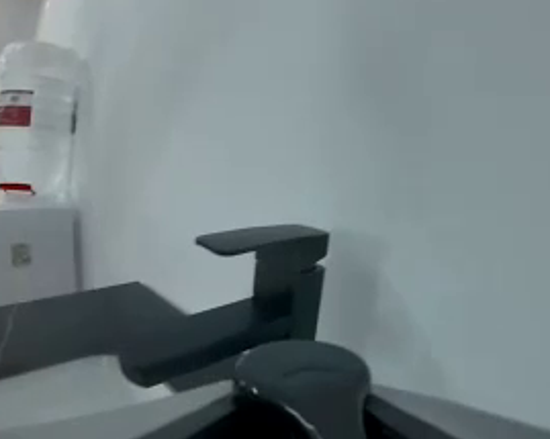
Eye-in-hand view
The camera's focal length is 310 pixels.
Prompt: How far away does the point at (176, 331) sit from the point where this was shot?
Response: 18.3 cm.

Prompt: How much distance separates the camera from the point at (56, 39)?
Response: 118.5 cm.

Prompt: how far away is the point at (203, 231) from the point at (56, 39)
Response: 148.8 cm.

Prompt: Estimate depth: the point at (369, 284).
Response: 24.2 cm.

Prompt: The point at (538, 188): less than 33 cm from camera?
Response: Yes.

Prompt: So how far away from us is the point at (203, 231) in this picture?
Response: 39.9 cm.

